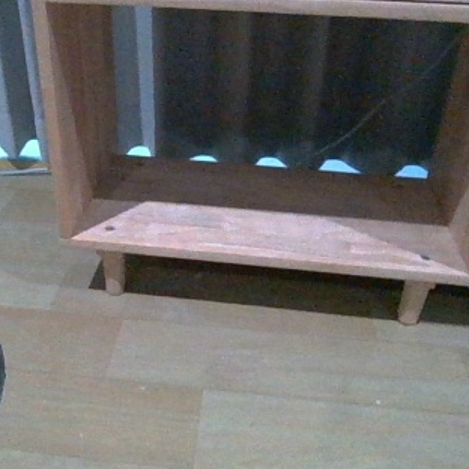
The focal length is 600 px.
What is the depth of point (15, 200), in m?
1.171
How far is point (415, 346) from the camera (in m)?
0.864
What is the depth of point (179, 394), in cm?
78.4
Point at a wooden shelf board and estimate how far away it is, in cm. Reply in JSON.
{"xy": [193, 211], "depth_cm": 94.6}
